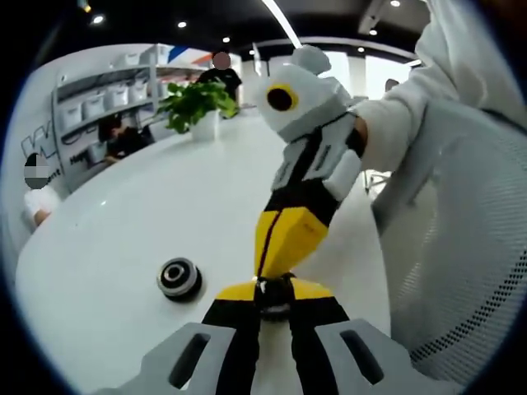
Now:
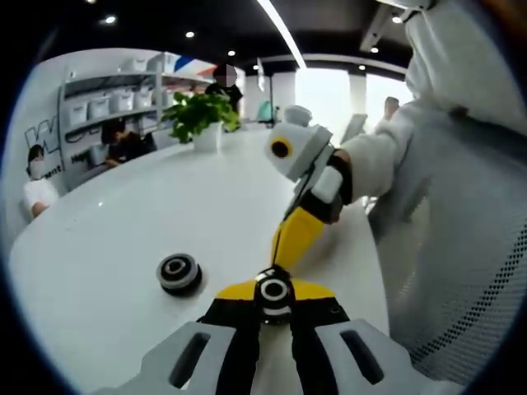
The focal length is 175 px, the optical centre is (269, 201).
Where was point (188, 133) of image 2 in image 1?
[185, 123]
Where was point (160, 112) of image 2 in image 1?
[157, 103]
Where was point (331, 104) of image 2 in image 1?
hidden
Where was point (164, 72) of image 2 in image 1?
[158, 64]
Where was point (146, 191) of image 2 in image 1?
[145, 188]
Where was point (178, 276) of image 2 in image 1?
[177, 282]
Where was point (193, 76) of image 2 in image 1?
[188, 65]
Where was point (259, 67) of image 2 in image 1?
[255, 52]
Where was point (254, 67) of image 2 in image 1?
[250, 52]
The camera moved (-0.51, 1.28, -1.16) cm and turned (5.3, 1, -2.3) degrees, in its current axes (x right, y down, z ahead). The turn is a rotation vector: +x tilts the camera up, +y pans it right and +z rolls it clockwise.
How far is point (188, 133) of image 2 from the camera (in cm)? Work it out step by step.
In image 1: (185, 123)
Lens distortion: too large to triangulate
Depth ≈ 67.8 cm
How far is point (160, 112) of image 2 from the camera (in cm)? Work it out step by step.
In image 1: (157, 103)
Lens distortion: too large to triangulate
Depth ≈ 181.9 cm
